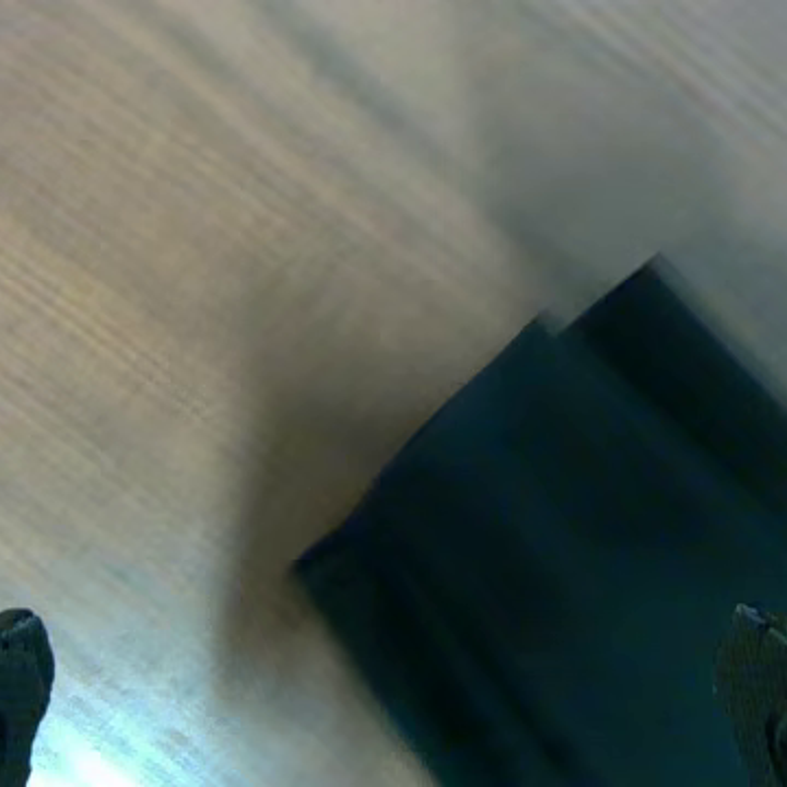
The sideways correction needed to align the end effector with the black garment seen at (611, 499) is 6 cm right.
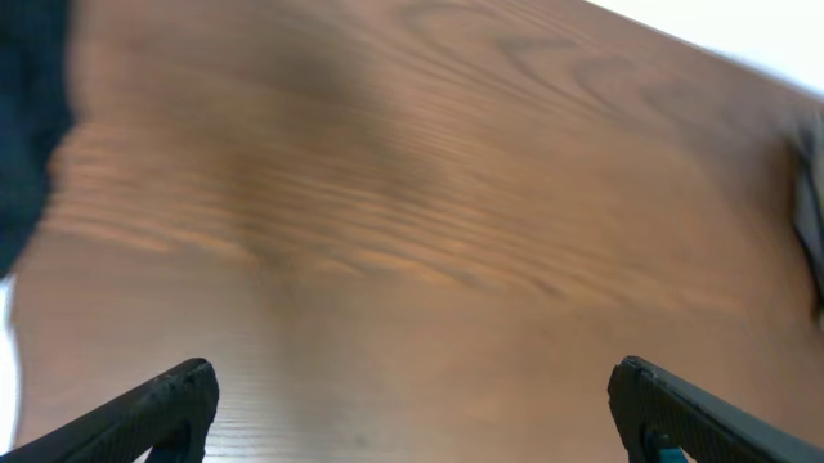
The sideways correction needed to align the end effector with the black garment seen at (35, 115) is 25 cm left.
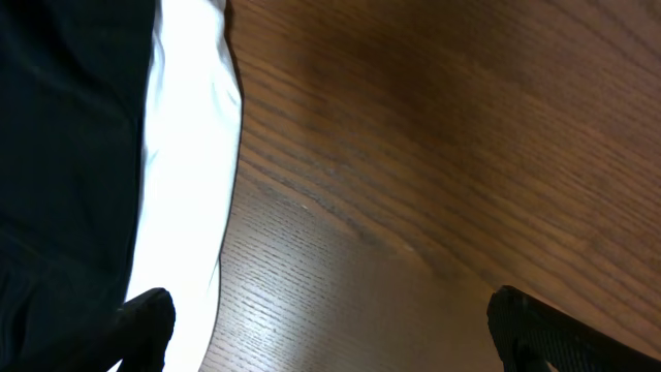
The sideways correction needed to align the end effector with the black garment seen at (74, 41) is 16 cm left.
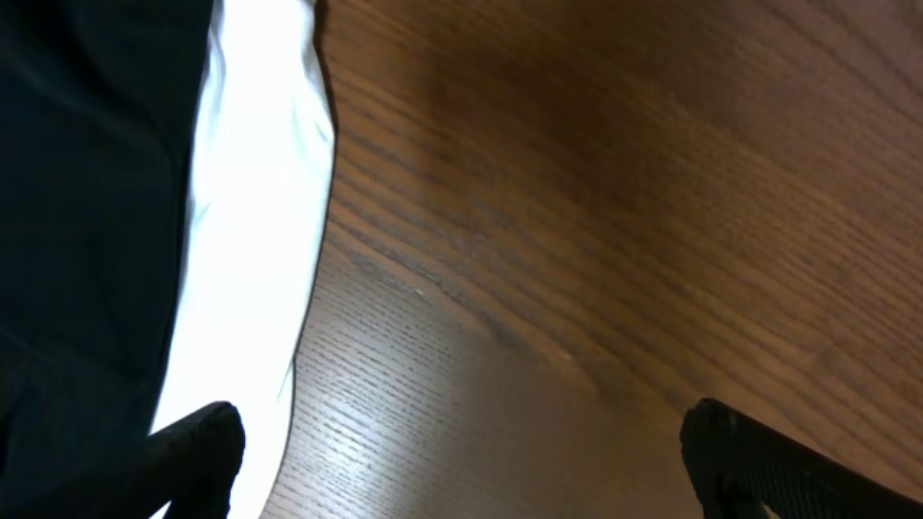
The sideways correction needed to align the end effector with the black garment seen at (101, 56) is 15 cm left.
